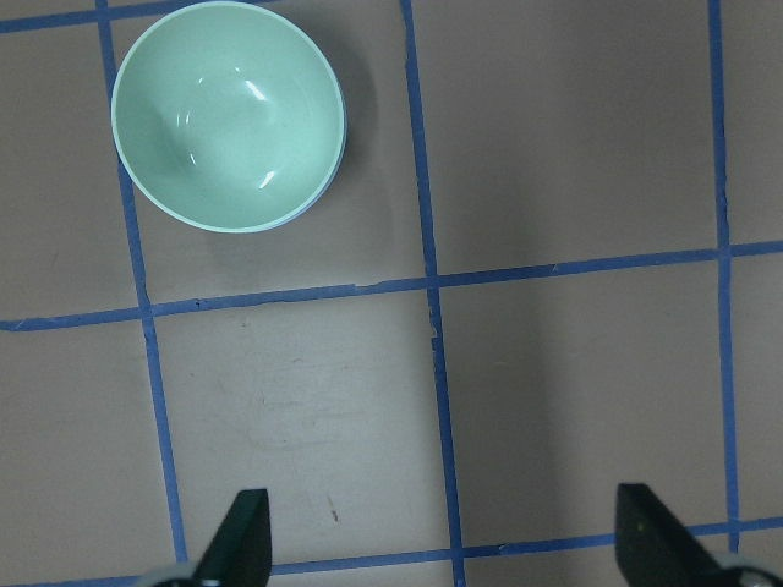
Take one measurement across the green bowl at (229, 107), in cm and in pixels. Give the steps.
Real size ≈ 15.6 cm
Edges: (111, 116), (345, 116)
Size in the image = 345 - 111 = 234 px
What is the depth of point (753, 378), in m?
0.47
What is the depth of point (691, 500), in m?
0.49
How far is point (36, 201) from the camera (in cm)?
46.9
